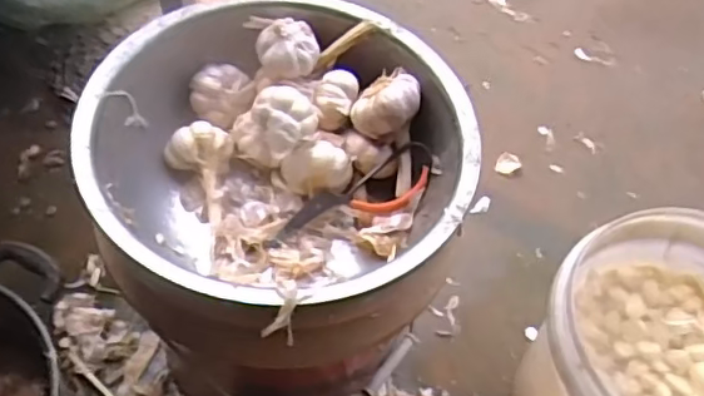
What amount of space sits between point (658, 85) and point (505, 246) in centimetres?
43.2

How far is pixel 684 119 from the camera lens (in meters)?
1.114

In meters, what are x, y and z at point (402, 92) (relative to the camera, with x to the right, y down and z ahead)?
(0.043, -0.089, 0.602)

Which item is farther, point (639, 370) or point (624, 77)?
point (624, 77)

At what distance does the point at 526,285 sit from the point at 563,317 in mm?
278

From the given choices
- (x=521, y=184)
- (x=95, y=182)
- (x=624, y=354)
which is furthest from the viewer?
(x=521, y=184)

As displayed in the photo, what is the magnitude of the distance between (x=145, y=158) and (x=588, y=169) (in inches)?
26.26

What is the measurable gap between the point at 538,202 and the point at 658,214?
0.958ft

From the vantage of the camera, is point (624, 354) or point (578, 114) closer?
point (624, 354)

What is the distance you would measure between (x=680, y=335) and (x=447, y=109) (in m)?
0.346

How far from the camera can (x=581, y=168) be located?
40.78 inches

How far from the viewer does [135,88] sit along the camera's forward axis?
609 mm

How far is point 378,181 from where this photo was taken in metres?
0.637

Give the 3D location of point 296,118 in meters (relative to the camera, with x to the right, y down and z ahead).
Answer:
(-0.047, -0.067, 0.604)

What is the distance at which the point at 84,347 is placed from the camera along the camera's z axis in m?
0.826

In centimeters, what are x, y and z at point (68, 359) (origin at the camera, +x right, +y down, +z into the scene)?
(-32.5, 18.4, 81.8)

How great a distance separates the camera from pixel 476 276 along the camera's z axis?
0.931 meters

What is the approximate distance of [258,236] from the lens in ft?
1.992

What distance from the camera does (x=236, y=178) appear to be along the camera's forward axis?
646 millimetres

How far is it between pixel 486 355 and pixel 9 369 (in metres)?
0.547

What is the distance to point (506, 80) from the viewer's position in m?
1.139

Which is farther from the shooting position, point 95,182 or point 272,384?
point 272,384

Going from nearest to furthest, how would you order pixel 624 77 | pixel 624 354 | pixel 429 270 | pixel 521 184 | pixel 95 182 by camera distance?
pixel 95 182 < pixel 429 270 < pixel 624 354 < pixel 521 184 < pixel 624 77
